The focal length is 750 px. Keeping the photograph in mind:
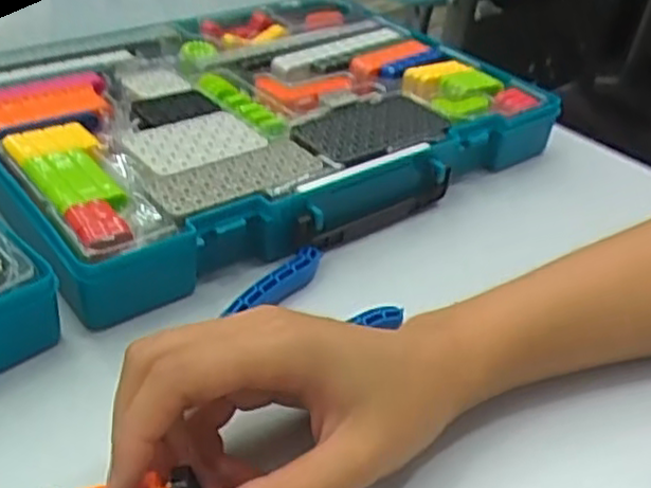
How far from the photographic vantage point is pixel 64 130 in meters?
0.428

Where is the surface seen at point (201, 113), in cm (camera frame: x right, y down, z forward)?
(-7.6, -8.0, 46.2)

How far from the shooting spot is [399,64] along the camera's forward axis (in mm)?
564

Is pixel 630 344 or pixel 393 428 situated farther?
pixel 630 344

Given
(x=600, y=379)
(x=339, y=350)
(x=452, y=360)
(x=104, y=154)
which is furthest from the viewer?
(x=104, y=154)

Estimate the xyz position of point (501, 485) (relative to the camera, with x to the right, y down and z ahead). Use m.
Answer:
(0.073, 0.100, 0.316)

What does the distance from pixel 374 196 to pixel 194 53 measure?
0.193 metres

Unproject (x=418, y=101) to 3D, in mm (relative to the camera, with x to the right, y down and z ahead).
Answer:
(64, -98, 522)

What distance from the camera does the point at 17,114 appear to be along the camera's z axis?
0.444m

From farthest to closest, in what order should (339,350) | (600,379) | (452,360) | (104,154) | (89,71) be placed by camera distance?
(89,71), (104,154), (600,379), (452,360), (339,350)

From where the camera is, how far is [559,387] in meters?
0.354

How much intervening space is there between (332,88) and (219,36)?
112 mm

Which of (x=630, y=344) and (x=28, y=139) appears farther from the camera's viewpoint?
(x=28, y=139)

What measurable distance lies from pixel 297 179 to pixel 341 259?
5.3cm

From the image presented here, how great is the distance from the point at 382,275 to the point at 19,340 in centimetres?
21.4

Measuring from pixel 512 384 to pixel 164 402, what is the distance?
0.539 ft

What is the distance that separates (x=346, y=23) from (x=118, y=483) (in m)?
0.453

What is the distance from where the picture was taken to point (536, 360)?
13.45 inches

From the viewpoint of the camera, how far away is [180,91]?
490 millimetres

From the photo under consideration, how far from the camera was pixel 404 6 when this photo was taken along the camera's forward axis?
6.188 ft

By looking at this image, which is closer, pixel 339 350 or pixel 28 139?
pixel 339 350

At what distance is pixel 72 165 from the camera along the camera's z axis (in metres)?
0.400

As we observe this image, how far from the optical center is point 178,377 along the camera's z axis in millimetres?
246
